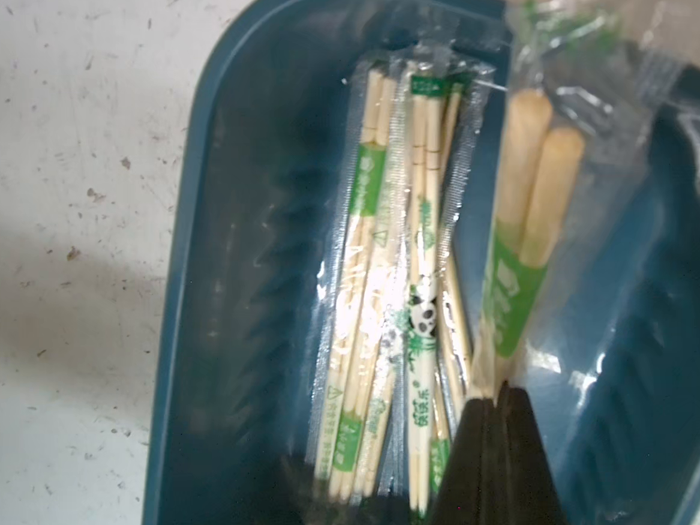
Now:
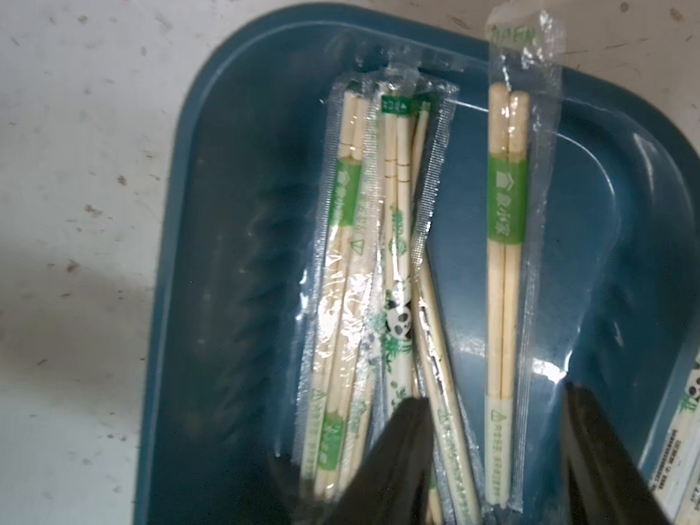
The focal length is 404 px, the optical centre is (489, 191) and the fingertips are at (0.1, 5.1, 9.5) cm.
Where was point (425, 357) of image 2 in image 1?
[449, 356]
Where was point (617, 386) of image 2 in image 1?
[659, 391]
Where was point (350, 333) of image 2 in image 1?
[370, 330]
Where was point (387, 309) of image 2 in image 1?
[411, 305]
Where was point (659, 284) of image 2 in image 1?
out of view
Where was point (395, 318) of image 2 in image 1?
[419, 314]
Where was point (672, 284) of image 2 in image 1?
out of view
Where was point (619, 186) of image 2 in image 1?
[663, 178]
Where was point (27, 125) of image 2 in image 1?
[24, 102]
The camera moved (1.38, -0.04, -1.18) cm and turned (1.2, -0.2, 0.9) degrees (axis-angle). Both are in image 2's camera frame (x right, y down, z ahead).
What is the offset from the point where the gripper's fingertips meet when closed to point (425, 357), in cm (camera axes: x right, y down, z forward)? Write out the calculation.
Match in image 1: (449, 356)
Lens distortion: small
With the camera's turn undone = (449, 356) rotated by (-1.2, 0.2, -0.9) degrees = (453, 367)
Parallax in x = 453 − 425 = 28 px
Pixels from centre = 453 − 489 = -36 px
Depth = (focal length × move right − pixels from centre × move ahead) ÷ parallax = (404 × 1.38 − (-36) × (-1.18)) ÷ 28 = (557.52 − 42.48) ÷ 28 = 515.04 ÷ 28 = 18.4 cm
Right of the camera ≈ -2.9 cm
Down from the camera ≈ 7.1 cm
From the fingertips = (right, down, depth) − fingertips = (-2.9, 7.1, 18.4) − (0.1, 5.1, 9.5) = (-3.0, 2.0, 8.9) cm
Between the fingers? no
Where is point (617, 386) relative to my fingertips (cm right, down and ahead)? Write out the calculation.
Match in image 1: (659, 391)
Lens distortion: small
With the camera's turn undone = (659, 391) rotated by (-1.2, 0.2, -0.9) degrees = (666, 399)
Parallax in x = 666 − 617 = 49 px
Pixels from centre = 666 − 489 = 177 px
Depth = (focal length × move right − pixels from centre × move ahead) ÷ parallax = (404 × 1.38 − 177 × (-1.18)) ÷ 49 = (557.52 − (-208.86)) ÷ 49 = 766.38 ÷ 49 = 15.6 cm
Right of the camera ≈ 5.0 cm
Down from the camera ≈ 7.1 cm
From the fingertips = (right, down, depth) − fingertips = (5.0, 7.1, 15.6) − (0.1, 5.1, 9.5) = (4.9, 2.0, 6.1) cm
Between the fingers? no
